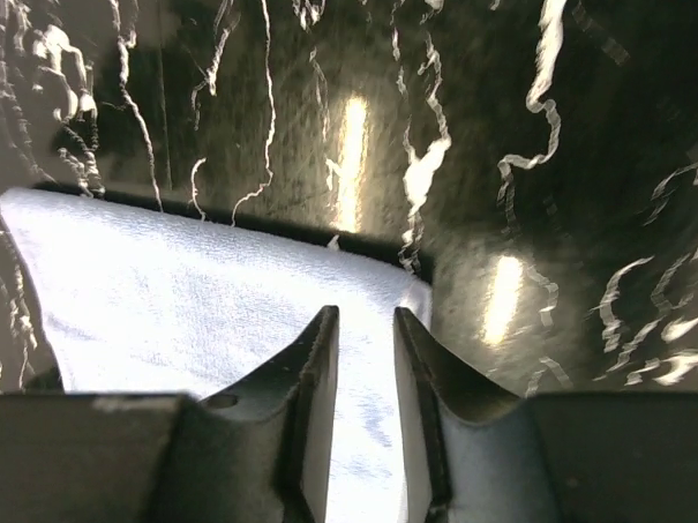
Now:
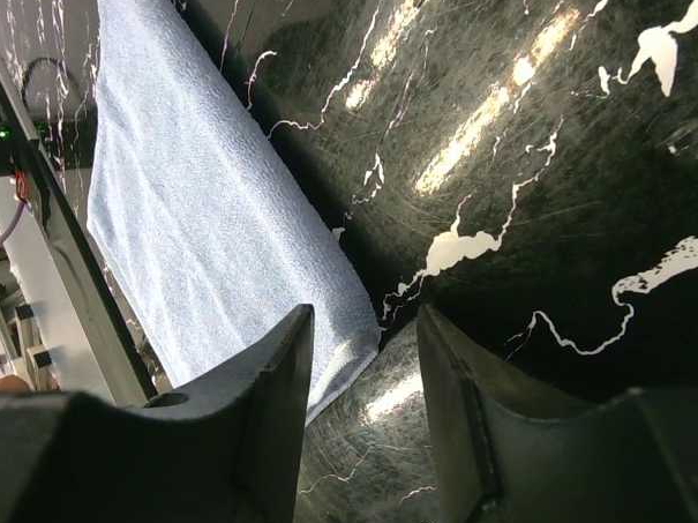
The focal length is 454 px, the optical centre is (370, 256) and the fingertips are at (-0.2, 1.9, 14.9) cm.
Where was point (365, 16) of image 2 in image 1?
[261, 81]
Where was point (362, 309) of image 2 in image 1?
[393, 274]
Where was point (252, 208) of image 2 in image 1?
[256, 287]
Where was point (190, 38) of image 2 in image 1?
[126, 207]
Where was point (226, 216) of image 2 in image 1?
[237, 319]
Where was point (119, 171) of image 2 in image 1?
[104, 381]
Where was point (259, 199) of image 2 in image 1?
[260, 262]
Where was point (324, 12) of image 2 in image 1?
[229, 102]
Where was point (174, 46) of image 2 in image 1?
[119, 218]
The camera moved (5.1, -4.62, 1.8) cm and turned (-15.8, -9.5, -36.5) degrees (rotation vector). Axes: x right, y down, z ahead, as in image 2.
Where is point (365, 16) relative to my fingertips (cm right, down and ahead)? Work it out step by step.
Match in image 1: (261, 81)
Lens distortion: small
Without the rotation = (261, 81) rotated by (15.8, 9.5, 36.5) degrees = (510, -88)
Shift in x = 510 - 365 = 145 px
Pixels from centre = 510 - 370 = 140 px
Depth = (focal length · move right - pixels from centre · move ahead) / shift = (454 · 5.1 - 140 · 1.8) / 145 = (2315.4 - 252) / 145 = 2063.4 / 145 = 14.2 cm
Right of the camera = (x - centre x) · depth / focal length = (365 - 370) · 14.2 / 454 = -0.2 cm
Down from the camera = (y - centre y) · depth / focal length = (16 - 256) · 14.2 / 454 = -7.5 cm
From the fingertips = (right, down, depth) - fingertips = (-0.2, -7.5, 14.2) - (-0.2, 1.9, 14.9) = (0.0, -9.4, -0.7) cm
Would closing now pinch that exact spot? no
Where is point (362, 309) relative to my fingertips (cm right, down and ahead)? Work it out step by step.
Match in image 1: (393, 274)
Lens distortion: small
Without the rotation = (393, 274) rotated by (15.8, 9.5, 36.5) degrees = (490, 189)
Shift in x = 490 - 362 = 128 px
Pixels from centre = 490 - 370 = 120 px
Depth = (focal length · move right - pixels from centre · move ahead) / shift = (454 · 5.1 - 120 · 1.8) / 128 = (2315.4 - 216) / 128 = 2099.4 / 128 = 16.4 cm
Right of the camera = (x - centre x) · depth / focal length = (362 - 370) · 16.4 / 454 = -0.3 cm
Down from the camera = (y - centre y) · depth / focal length = (309 - 256) · 16.4 / 454 = 1.9 cm
From the fingertips = (right, down, depth) - fingertips = (-0.3, 1.9, 16.4) - (-0.2, 1.9, 14.9) = (-0.1, 0.0, 1.5) cm
Would closing now pinch that exact spot? maybe
